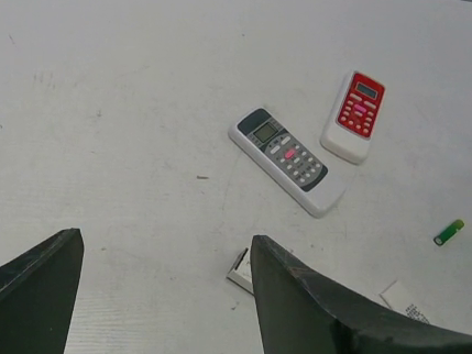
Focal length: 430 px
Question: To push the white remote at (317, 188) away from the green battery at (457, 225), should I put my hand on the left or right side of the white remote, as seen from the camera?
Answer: right

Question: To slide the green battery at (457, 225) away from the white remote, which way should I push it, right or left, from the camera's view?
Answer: right

